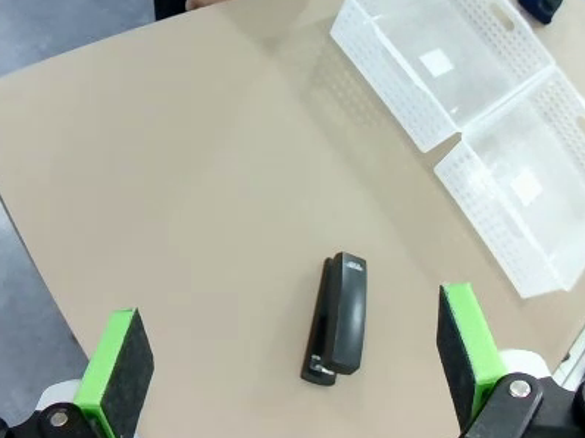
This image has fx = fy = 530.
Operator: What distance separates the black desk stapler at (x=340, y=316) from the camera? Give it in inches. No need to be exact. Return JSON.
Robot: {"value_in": 17}
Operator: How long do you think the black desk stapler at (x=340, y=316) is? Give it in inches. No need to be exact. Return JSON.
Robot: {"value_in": 5}
